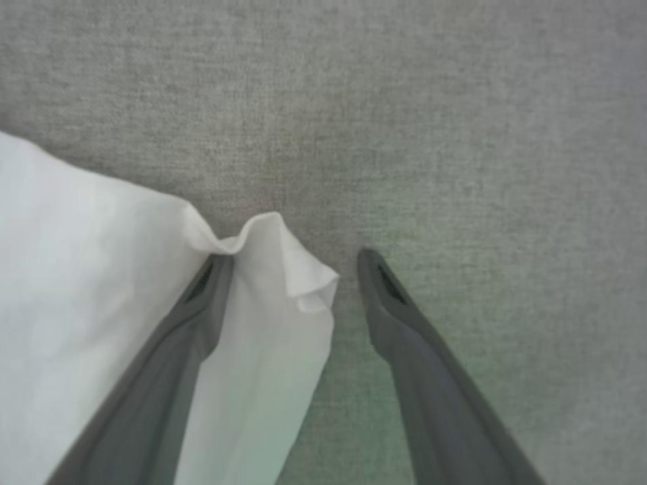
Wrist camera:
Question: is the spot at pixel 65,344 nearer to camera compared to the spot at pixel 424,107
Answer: yes

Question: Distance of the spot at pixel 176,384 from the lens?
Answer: 0.065 m

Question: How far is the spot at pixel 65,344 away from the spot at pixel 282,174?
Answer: 0.076 m

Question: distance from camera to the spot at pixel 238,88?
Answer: 0.091 m

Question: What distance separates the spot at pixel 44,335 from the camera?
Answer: 0.079 m

